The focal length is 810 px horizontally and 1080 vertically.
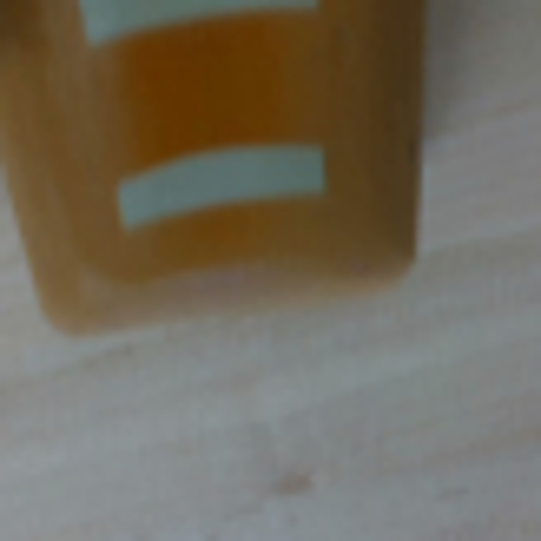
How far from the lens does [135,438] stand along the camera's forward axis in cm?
13.3

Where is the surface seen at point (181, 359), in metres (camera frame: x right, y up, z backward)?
(-0.014, -0.010, -0.124)

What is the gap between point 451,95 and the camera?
106mm

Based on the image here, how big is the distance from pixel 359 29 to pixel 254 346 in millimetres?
48

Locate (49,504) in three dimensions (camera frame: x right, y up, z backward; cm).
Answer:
(-3.7, -3.0, -14.0)

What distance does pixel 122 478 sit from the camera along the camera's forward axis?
13.7cm

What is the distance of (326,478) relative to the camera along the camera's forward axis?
13.7 centimetres

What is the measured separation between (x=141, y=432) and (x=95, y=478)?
0.46 inches

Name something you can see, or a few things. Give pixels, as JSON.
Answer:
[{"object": "bread", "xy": [207, 95]}]

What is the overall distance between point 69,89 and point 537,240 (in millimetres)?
68

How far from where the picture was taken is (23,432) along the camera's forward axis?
132 millimetres

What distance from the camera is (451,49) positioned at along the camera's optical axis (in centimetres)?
10.3

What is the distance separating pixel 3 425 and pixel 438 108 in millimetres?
77

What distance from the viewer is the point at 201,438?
0.434 feet

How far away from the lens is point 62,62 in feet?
0.272
